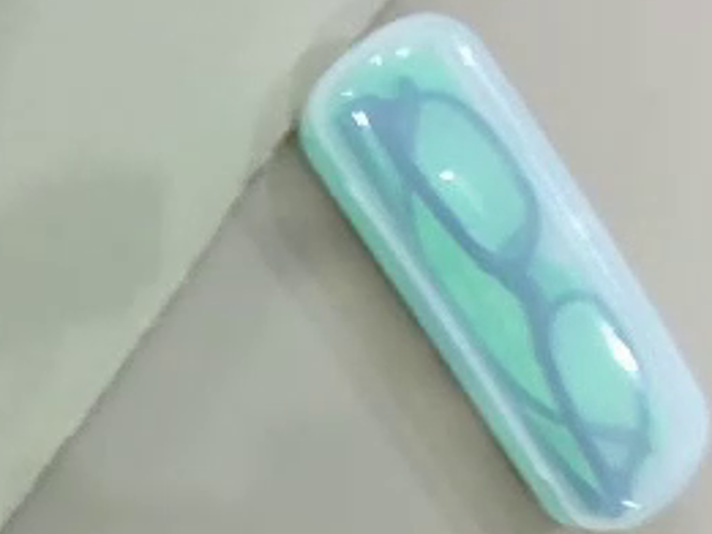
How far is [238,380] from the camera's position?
26.4cm

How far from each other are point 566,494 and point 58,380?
0.480ft

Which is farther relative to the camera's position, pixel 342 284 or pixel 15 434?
pixel 342 284

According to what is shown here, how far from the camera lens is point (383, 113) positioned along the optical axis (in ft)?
0.890

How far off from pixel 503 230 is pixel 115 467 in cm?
12.5

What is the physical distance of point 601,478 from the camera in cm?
27.5

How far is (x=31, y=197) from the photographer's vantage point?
0.200 meters

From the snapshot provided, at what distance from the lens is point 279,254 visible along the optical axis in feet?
0.905

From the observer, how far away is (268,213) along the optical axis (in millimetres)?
277

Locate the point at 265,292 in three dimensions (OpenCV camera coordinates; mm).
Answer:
(-25, 7, 272)

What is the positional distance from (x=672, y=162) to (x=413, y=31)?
0.122 m

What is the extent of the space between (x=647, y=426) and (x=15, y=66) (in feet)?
0.659

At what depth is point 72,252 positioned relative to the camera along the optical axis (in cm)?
21.7

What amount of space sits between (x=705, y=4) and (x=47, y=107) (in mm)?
281

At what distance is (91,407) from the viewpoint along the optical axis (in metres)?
0.246

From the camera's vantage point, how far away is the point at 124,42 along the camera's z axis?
20.9 cm

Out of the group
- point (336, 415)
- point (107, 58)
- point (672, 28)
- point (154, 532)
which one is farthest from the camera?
point (672, 28)

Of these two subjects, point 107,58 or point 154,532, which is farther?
point 154,532

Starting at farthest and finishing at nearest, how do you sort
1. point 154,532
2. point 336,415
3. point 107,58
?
point 336,415 > point 154,532 > point 107,58

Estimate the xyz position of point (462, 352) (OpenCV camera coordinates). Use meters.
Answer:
(0.030, 0.024, 0.276)

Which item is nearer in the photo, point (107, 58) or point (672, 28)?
point (107, 58)

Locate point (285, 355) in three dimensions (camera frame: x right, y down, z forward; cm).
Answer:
(-1.9, 2.4, 27.1)

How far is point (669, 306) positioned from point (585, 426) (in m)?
0.077
